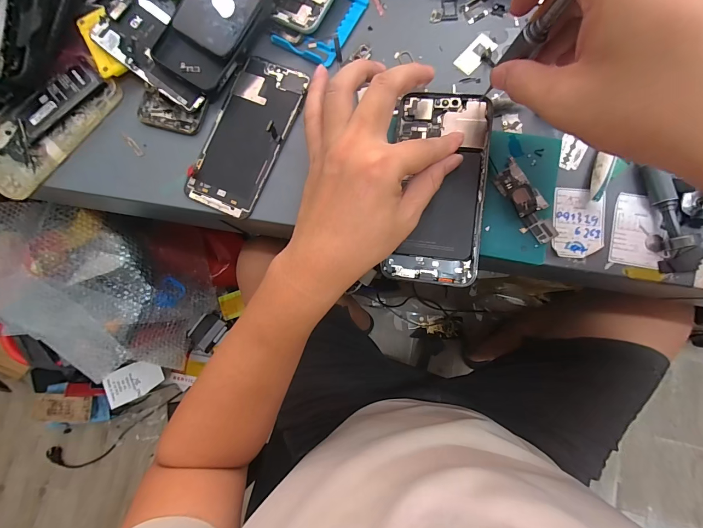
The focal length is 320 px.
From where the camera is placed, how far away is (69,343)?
681mm

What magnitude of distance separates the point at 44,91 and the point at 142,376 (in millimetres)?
772

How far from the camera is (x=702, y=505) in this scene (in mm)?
825

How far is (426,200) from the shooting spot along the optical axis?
0.243 metres

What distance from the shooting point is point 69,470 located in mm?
1052

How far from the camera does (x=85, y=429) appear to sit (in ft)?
3.379

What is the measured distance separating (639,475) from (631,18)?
1.171 meters

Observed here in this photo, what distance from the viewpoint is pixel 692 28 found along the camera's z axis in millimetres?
123

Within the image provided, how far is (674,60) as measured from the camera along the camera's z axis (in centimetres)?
12.8

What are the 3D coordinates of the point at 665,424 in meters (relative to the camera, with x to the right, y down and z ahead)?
(0.846, 0.433, 0.863)

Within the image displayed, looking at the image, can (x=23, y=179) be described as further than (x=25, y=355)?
No

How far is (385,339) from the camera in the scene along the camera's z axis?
3.276ft

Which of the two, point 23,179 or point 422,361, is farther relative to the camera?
point 422,361

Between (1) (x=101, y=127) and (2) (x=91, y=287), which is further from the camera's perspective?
(2) (x=91, y=287)

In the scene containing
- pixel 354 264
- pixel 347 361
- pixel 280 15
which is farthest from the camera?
pixel 347 361

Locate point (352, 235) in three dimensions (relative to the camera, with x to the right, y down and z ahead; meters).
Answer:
(0.001, -0.019, 0.212)

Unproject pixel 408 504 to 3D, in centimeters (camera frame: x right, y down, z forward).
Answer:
(4.2, 17.7, 23.7)

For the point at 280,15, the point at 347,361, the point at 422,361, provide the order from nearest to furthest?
1. the point at 280,15
2. the point at 347,361
3. the point at 422,361

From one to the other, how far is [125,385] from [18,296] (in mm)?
349

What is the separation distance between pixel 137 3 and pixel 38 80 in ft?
0.411

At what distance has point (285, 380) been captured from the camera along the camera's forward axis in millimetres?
300

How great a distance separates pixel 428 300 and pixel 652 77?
88.4cm

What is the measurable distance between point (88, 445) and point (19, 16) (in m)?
1.227
